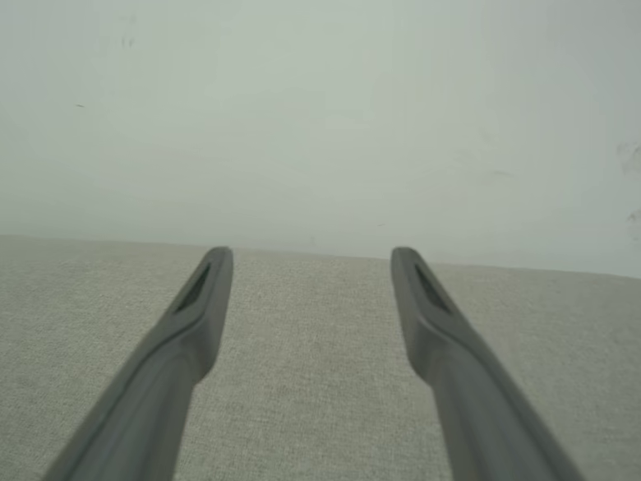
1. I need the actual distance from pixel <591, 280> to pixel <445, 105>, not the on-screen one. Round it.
A straight line from pixel <591, 280> to pixel <445, 105> would be 28 centimetres long.
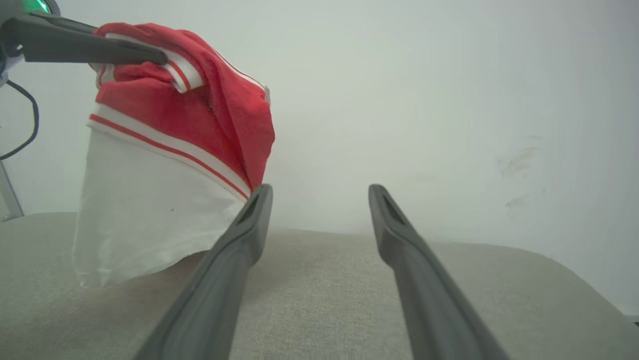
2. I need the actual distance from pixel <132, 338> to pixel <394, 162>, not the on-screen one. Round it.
A straight line from pixel <132, 338> to pixel <394, 162> would be 51 centimetres long.
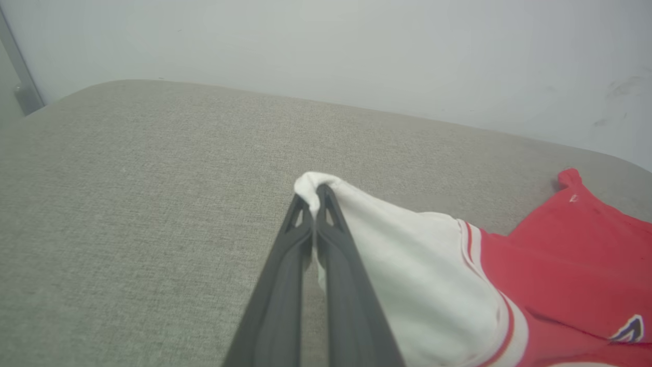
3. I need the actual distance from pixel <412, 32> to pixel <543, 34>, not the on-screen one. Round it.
A straight line from pixel <412, 32> to pixel <543, 34> would be 29 centimetres long.
